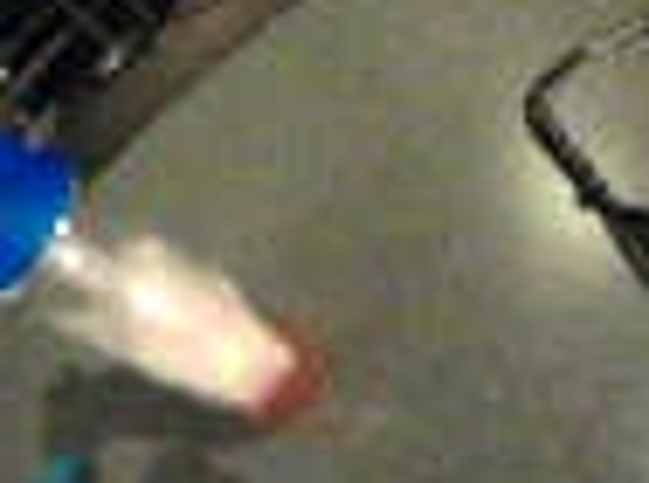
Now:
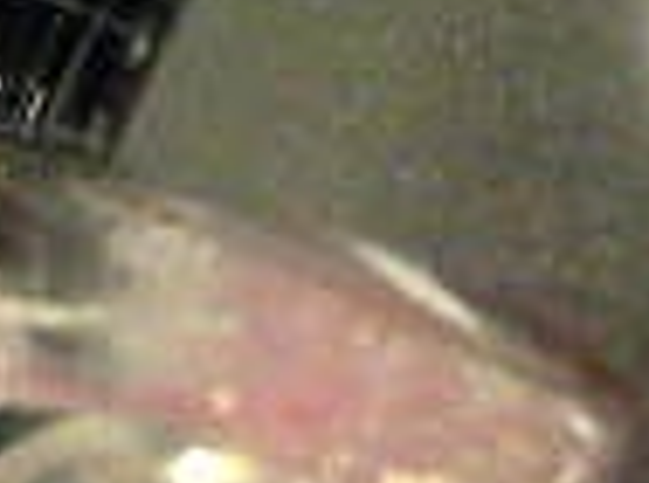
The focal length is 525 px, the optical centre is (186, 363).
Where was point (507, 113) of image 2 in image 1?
[320, 231]
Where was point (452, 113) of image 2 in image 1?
[294, 222]
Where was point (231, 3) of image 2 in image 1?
[202, 103]
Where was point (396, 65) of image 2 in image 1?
[278, 186]
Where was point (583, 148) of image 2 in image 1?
[347, 257]
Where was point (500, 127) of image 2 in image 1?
[314, 236]
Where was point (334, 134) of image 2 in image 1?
[233, 213]
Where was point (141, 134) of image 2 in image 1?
[112, 165]
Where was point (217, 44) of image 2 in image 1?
[184, 127]
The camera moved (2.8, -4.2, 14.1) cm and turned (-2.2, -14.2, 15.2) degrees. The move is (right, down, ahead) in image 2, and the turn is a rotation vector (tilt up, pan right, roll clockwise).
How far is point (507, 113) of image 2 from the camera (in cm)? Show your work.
Match in image 1: (320, 231)
Lens distortion: too large to triangulate
Depth ≈ 13.6 cm
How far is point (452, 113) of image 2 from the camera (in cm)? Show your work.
Match in image 1: (294, 222)
Lens distortion: too large to triangulate
Depth ≈ 15.2 cm
